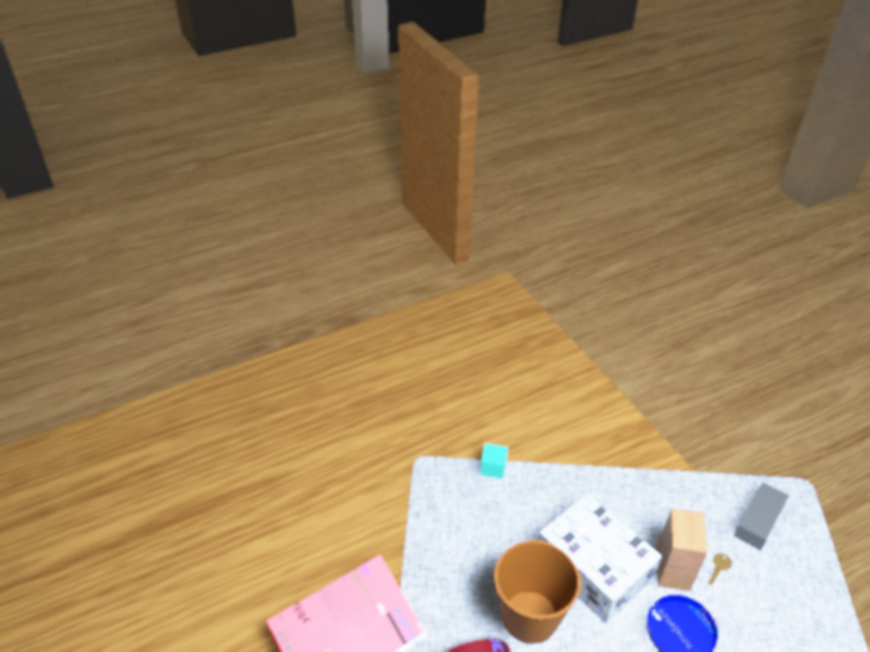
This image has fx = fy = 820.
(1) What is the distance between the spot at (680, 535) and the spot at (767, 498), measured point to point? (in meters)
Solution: 0.17 m.
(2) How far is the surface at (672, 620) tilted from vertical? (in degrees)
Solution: 90 deg.
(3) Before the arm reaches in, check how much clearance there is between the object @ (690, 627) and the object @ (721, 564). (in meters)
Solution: 0.03 m.
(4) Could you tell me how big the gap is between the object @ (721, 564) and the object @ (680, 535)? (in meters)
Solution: 0.02 m.
